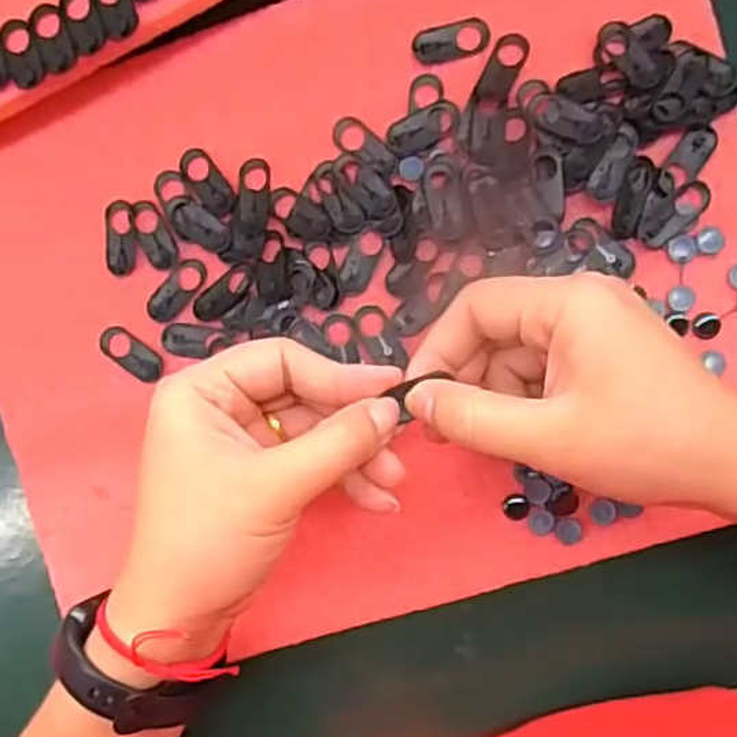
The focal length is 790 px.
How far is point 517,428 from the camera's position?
9.87 inches

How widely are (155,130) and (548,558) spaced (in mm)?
249

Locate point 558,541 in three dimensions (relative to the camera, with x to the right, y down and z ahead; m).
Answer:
(0.079, 0.073, 0.320)

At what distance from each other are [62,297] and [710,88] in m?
0.284

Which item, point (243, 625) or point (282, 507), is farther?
point (243, 625)

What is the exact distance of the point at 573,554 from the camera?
0.319 metres

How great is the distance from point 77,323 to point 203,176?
85 mm

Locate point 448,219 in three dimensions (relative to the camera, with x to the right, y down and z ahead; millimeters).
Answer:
(33, -60, 337)

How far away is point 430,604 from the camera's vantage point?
325 millimetres

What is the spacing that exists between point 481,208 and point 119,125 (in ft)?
0.532

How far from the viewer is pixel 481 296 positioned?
10.77 inches

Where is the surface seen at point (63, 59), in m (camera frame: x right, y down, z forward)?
(-0.121, -0.120, 0.331)

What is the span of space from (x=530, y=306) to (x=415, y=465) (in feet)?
0.328

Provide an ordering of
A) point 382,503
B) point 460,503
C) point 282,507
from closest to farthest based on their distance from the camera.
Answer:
point 282,507
point 382,503
point 460,503

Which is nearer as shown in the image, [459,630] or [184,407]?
[184,407]

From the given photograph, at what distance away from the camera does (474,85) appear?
0.343 metres

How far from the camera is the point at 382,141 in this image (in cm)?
34.6

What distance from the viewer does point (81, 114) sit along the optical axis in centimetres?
36.4

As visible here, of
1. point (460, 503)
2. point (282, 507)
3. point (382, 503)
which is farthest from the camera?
point (460, 503)

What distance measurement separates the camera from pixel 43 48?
0.335 metres

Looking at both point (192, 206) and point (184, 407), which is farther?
point (192, 206)

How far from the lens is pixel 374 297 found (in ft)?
1.117

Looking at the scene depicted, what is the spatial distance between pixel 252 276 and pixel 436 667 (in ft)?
0.615
